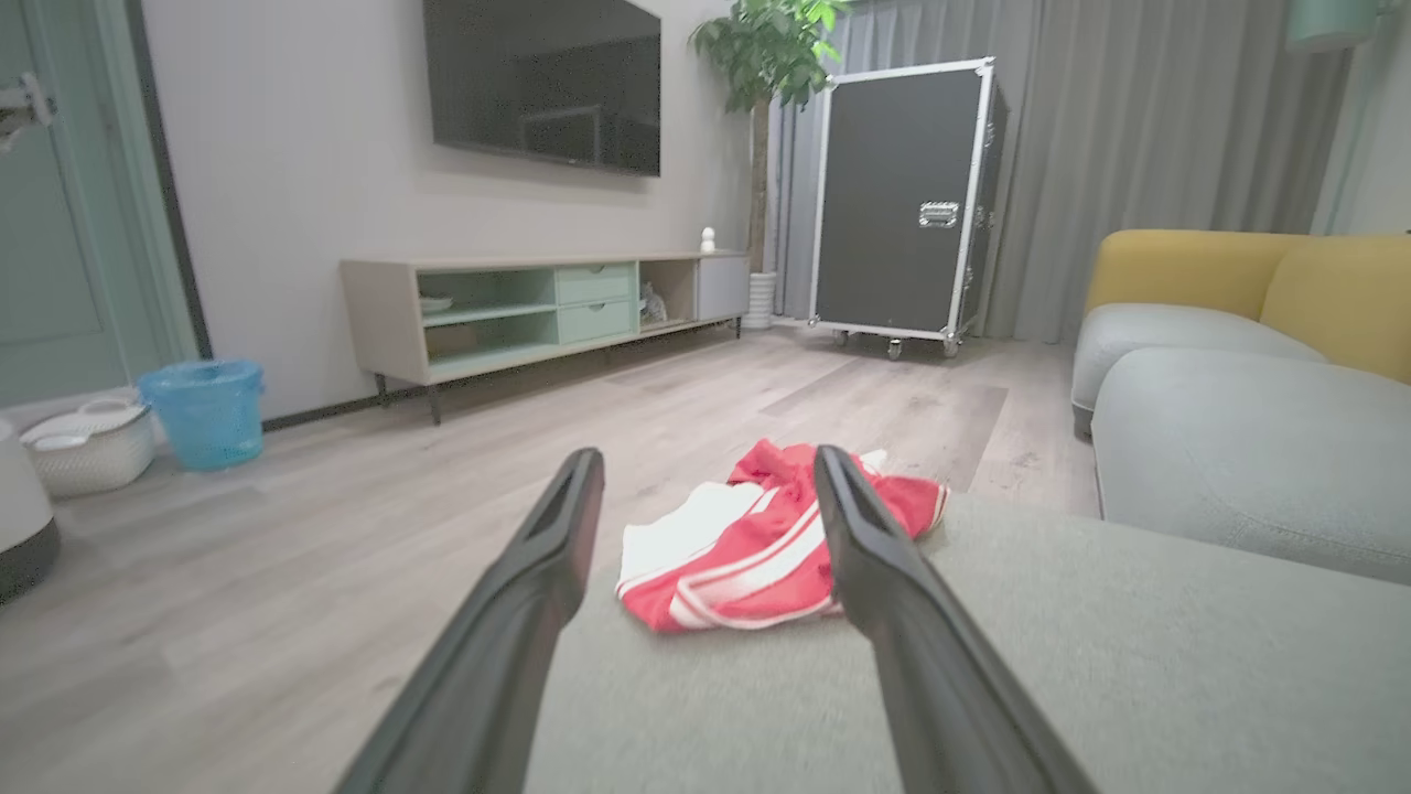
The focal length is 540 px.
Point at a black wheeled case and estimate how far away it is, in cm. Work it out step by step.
Pixel: (904, 199)
Endpoints: (889, 350), (911, 67)
Size in pixels = √((911 - 889)² + (350 - 67)²) = 284 px
True size ≈ 125.6 cm
Depth = focal length · true size / size in pixels = 540 · 125.6 / 284 = 238.8 cm
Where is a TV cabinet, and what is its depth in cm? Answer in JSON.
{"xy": [529, 309], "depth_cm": 191.5}
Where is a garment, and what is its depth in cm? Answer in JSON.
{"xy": [761, 540], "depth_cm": 37.4}
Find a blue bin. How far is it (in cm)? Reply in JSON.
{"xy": [204, 411], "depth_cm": 130.8}
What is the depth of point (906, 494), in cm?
39.7
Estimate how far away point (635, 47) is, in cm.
237.7
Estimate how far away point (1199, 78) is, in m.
2.581
